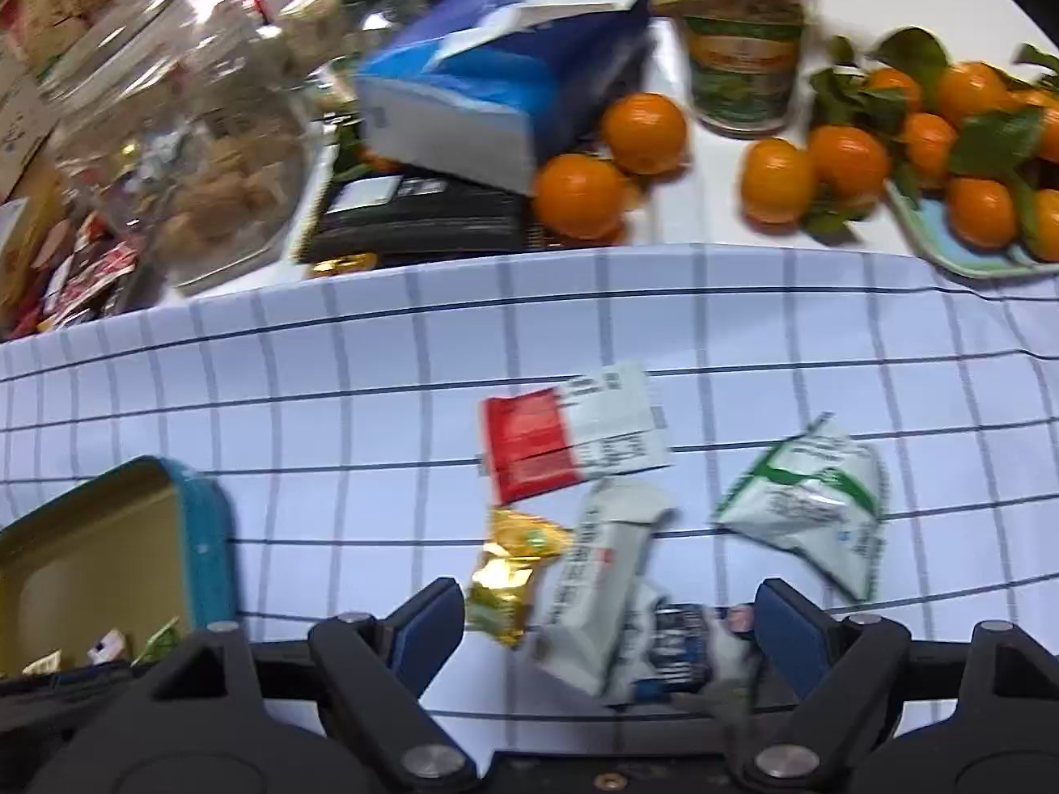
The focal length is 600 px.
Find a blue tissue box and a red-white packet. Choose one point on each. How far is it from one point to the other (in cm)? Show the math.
Blue tissue box: pixel (501, 89), depth ≈ 22.7 cm
Red-white packet: pixel (565, 437), depth ≈ 24.2 cm
Difference in the image plane ≈ 15.4 cm
Depth difference = 24.2 - 22.7 = 1.5 cm
Distance = √(difference in the image plane² + depth difference²) = √(15.4² + 1.5²) = 15.5 cm
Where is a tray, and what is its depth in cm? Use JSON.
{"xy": [201, 534], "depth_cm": 22.5}
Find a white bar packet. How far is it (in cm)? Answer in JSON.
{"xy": [599, 582], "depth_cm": 20.0}
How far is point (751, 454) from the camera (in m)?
0.243
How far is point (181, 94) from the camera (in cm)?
21.3
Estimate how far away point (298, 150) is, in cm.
32.1
